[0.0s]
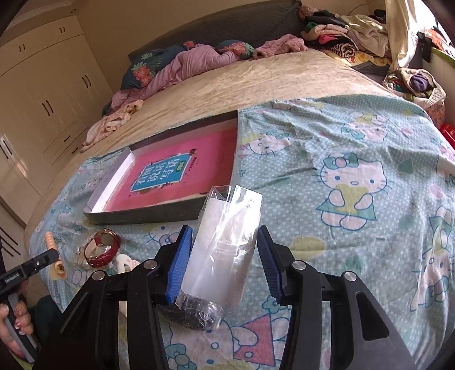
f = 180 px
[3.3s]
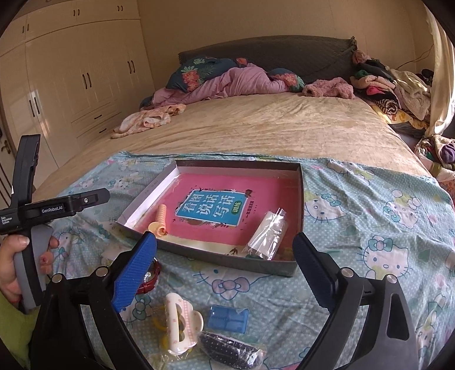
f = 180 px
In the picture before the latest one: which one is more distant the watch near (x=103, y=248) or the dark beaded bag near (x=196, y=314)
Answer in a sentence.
The watch, it's more distant.
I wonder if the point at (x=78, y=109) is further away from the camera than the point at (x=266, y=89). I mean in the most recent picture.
yep
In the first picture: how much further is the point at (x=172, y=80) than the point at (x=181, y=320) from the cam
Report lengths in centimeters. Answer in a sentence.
It's 115.8 cm farther away.
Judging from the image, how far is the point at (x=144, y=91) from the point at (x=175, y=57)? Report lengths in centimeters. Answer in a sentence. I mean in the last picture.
They're about 73.4 cm apart.
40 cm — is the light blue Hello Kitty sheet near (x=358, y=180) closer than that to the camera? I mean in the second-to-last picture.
yep
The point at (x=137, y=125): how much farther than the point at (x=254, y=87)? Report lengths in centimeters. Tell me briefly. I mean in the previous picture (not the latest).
15.1 cm, approximately.
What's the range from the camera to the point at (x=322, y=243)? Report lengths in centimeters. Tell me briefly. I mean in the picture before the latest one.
About 14.7 cm from the camera.
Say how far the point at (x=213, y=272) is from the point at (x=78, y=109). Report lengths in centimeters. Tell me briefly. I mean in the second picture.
~241.0 cm
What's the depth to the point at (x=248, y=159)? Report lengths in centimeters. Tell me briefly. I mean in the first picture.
Close to 27.7 cm.
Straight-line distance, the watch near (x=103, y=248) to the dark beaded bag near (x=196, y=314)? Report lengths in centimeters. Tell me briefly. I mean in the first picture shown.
~18.0 cm
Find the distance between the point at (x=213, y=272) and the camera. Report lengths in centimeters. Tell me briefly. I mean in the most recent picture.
Around 22.2 cm.
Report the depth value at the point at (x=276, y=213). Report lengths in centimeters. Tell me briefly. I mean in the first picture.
Somewhere near 19.0 cm.
